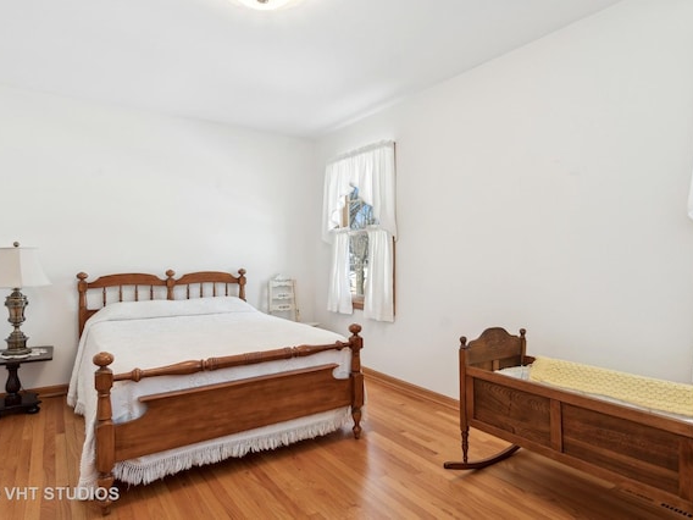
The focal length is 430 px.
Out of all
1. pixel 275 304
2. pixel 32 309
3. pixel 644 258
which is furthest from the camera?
pixel 275 304

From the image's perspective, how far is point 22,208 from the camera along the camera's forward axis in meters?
3.64

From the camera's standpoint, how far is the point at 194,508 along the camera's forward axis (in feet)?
6.73

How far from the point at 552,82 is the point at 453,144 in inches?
33.4

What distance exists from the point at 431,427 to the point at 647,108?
2.35 metres

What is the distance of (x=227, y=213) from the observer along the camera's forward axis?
471cm

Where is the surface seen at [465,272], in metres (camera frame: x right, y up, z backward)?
(0.93, -0.10, -3.40)

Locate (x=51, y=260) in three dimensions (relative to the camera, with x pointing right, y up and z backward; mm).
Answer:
(-2608, -5, -3758)

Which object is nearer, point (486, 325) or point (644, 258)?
point (644, 258)

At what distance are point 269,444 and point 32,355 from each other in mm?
2140

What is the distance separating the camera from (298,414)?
2661 mm

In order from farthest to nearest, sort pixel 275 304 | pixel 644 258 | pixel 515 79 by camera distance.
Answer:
1. pixel 275 304
2. pixel 515 79
3. pixel 644 258

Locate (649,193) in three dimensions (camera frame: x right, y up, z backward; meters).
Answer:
(1.63, 0.36, -2.37)

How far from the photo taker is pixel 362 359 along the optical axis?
14.7ft

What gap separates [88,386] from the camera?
2506 mm

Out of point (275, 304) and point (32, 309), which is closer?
point (32, 309)

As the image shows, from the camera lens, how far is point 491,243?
126 inches

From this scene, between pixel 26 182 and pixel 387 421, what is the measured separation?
3608 millimetres

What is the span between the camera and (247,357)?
2468 millimetres

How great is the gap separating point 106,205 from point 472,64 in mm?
3426

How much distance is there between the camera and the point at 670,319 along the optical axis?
7.51ft

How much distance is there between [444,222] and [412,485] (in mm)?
2029

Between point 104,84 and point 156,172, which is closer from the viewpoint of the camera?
point 104,84
